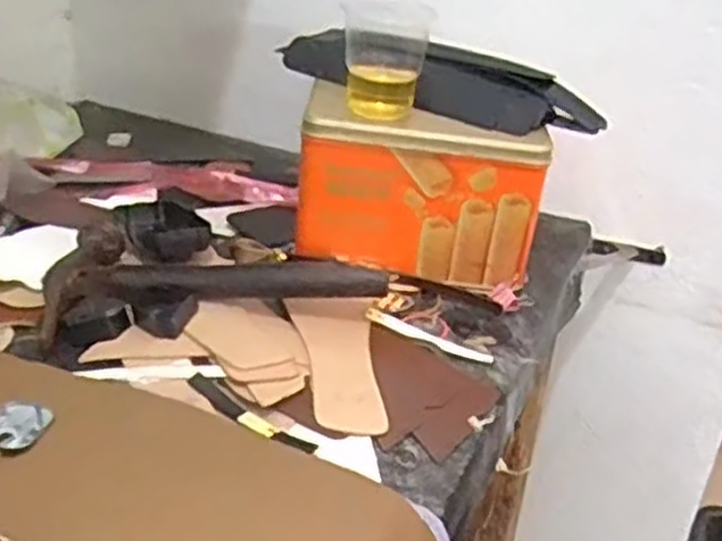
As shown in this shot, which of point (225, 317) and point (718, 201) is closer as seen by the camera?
point (225, 317)

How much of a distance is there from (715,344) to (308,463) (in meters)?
0.536

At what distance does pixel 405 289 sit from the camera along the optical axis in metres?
0.643

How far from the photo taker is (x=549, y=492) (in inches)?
38.48

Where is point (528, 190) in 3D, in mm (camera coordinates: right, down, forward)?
(124, -59, 619)

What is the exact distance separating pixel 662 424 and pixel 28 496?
67.6 cm

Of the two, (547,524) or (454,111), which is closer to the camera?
(454,111)

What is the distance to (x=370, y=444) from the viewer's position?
1.588 feet

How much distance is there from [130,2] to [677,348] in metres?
0.693

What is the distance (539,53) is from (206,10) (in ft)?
1.202

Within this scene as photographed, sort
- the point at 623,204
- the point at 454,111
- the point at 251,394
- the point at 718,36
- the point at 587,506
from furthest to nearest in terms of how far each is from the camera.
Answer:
the point at 587,506, the point at 623,204, the point at 718,36, the point at 454,111, the point at 251,394

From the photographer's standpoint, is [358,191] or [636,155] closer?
[358,191]

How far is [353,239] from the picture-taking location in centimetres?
64.5

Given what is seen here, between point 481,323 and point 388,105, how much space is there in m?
0.177

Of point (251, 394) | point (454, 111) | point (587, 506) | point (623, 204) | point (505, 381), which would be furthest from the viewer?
point (587, 506)

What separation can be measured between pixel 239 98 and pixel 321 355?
458mm

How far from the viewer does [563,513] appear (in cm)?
97.9

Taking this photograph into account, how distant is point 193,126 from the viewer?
0.950 m

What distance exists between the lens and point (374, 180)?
62.2 cm

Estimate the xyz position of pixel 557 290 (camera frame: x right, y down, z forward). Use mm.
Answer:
(161, 16, 681)

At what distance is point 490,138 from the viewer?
60.5 centimetres

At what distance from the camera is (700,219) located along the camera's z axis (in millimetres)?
764

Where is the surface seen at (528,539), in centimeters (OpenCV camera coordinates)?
(20.5, 33.1, 102.5)
